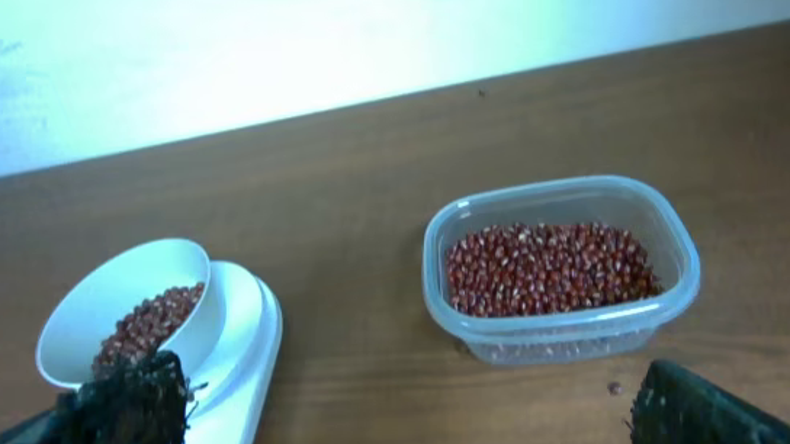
Q: What is the distance that the fingertips are from the scale seen at [235, 369] in centimeters? Spell it out.
A: Twenty-eight centimetres.
